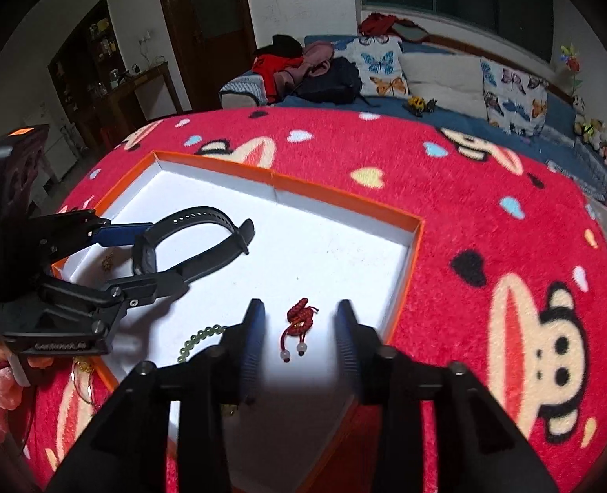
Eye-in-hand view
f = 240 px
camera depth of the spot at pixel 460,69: 93 centimeters
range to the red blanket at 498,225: 16 centimeters
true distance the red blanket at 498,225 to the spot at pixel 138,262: 30 centimeters
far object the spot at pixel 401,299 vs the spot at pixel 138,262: the spot at pixel 138,262
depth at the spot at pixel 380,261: 16 centimeters
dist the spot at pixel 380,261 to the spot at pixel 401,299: 5 centimeters
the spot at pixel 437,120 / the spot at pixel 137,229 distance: 131 centimeters
